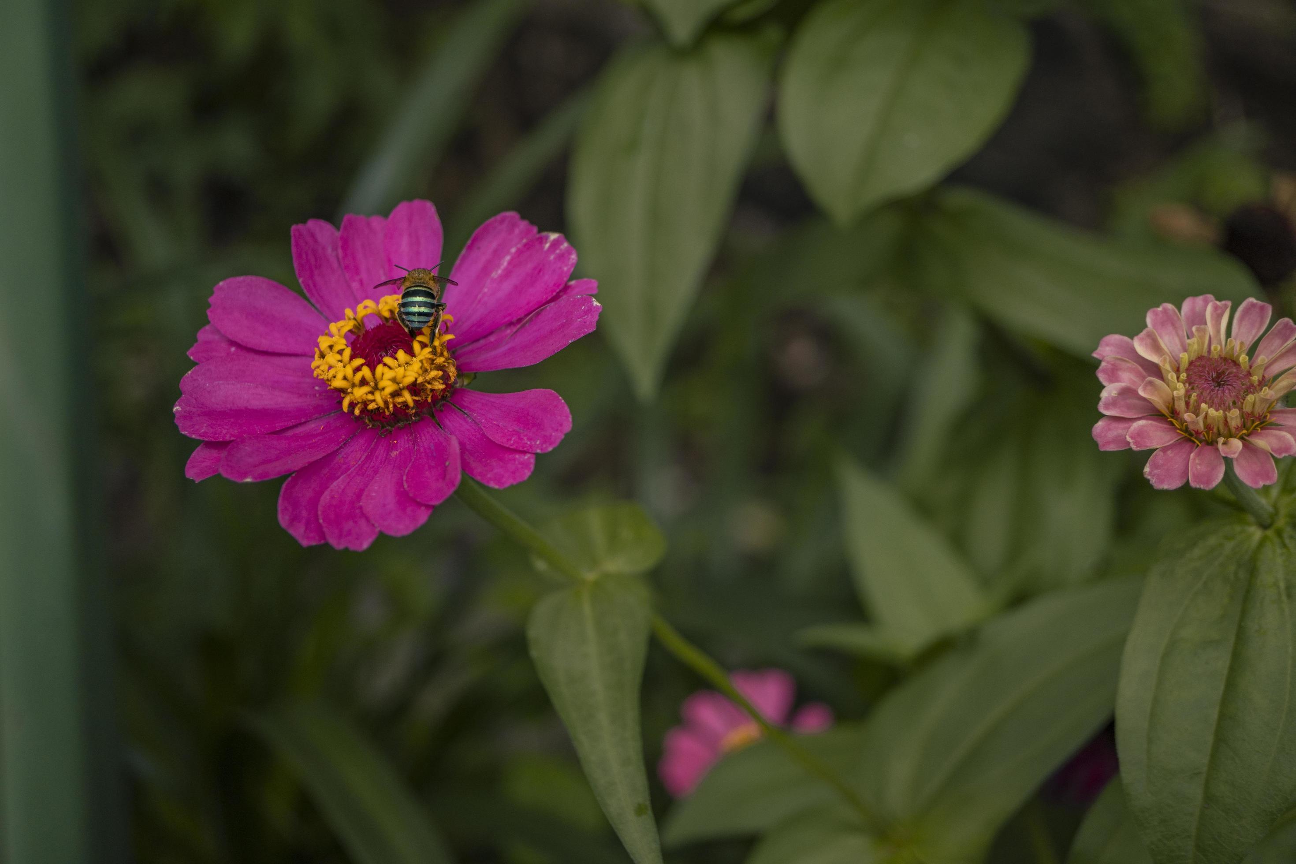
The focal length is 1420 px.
Checking: how far is the green flower stem at [665, 636] from my camera right now? 21.0 centimeters
How far does the camera sit from the green leaf at [661, 184]? 28.4 centimeters
For this image, is the yellow florets in flower center at [385, 364] less than 41 centimeters away from the camera? yes
the depth at the blue-banded bee? 20.0 centimeters
Find the depth of the pink zinnia flower at [381, 376]. 19.7 centimeters
What's the camera depth reading for the pink flower petal at [531, 336]? 19.9 centimeters
I want the one farther from the camera, the surface at [205, 722] or the surface at [35, 496]. the surface at [205, 722]
Tell me if the surface at [846, 47] is nearer to the camera than 10 centimeters. no
